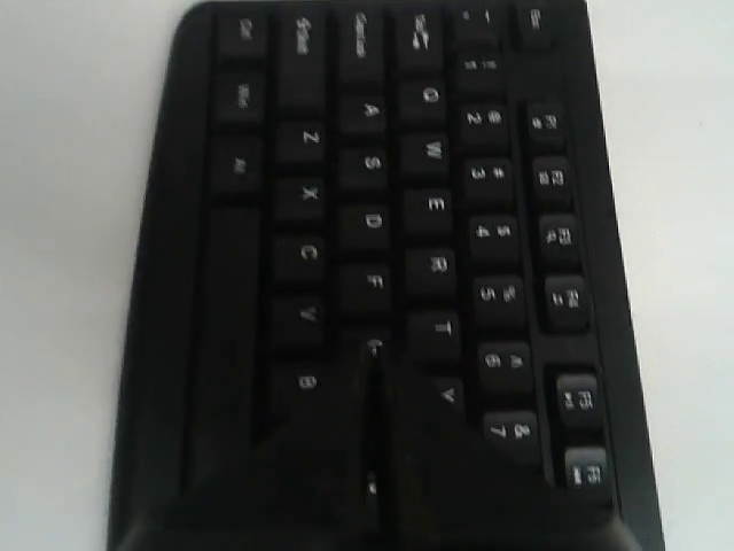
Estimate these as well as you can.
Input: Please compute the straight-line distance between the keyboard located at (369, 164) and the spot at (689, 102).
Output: Around 121 mm.
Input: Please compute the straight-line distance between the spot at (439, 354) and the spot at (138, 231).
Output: Around 103 mm.
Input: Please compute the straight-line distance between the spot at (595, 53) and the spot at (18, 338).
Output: Around 214 mm.
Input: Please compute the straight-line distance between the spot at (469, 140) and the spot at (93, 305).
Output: Around 126 mm.
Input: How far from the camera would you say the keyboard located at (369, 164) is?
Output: Roughly 170 mm.
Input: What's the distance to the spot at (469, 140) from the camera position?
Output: 172 mm, roughly.
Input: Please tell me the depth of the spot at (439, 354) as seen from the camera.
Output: 154 mm.
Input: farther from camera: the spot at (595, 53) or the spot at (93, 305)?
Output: The farther one is the spot at (595, 53).
